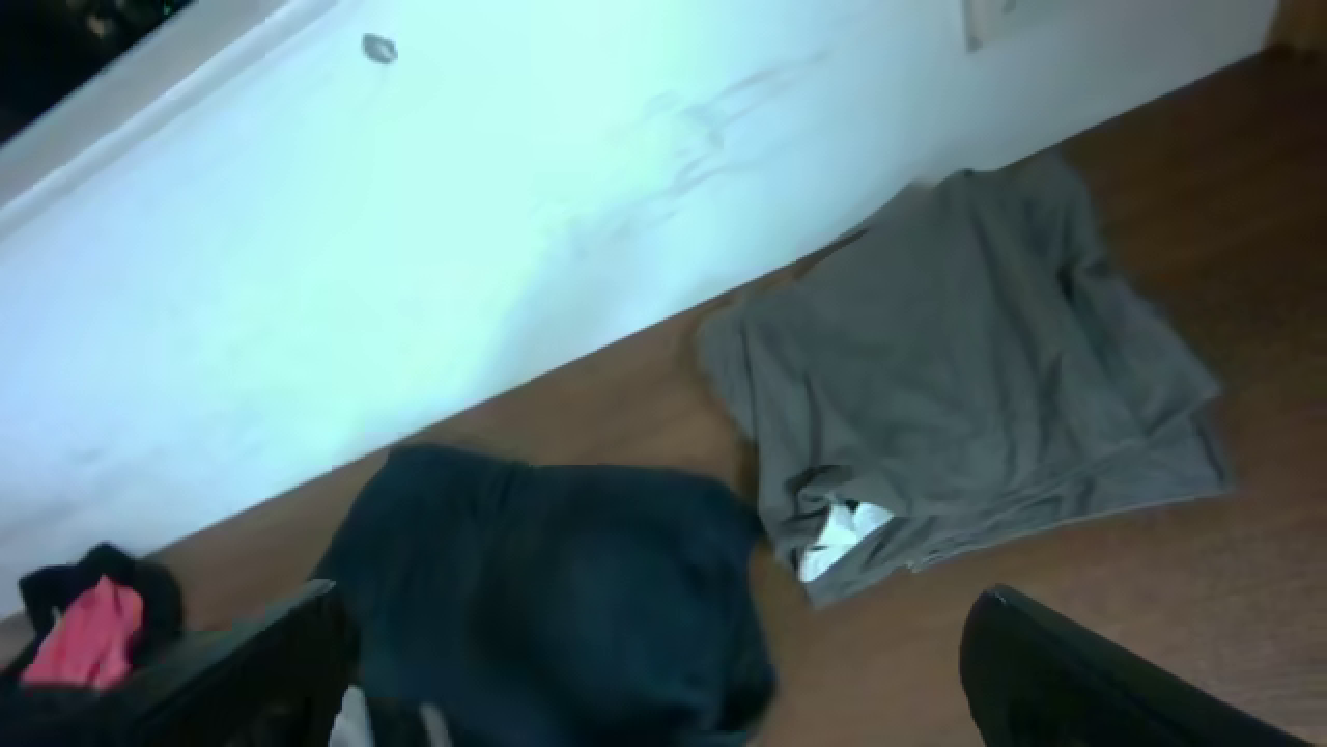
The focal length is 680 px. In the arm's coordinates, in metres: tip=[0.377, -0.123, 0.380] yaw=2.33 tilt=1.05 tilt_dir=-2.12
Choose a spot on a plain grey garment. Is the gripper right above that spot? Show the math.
Plain grey garment: at (961, 384)
Where the gripper would land: below the image
Error right in the image ≈ 0.066 m
Error up in the image ≈ 0.212 m
Image right, in the arm's axes = (cos(yaw), sin(yaw)) = (cos(2.33), sin(2.33)) = (-0.688, 0.725)
Image up, in the arm's axes = (-sin(yaw), cos(yaw)) = (-0.725, -0.688)
Move = error right * image right + error up * image up = 0.066 * (-0.688, 0.725) + 0.212 * (-0.725, -0.688) = (-0.199, -0.098) m
New position = tip + move = (0.377, -0.123) + (-0.199, -0.098) = (0.178, -0.221) m
Length of the move = sqrt((-0.199)^2 + (-0.098)^2) = 0.222 m
Lined up (within 0.02 m)? 0.222 >= 0.02, so no
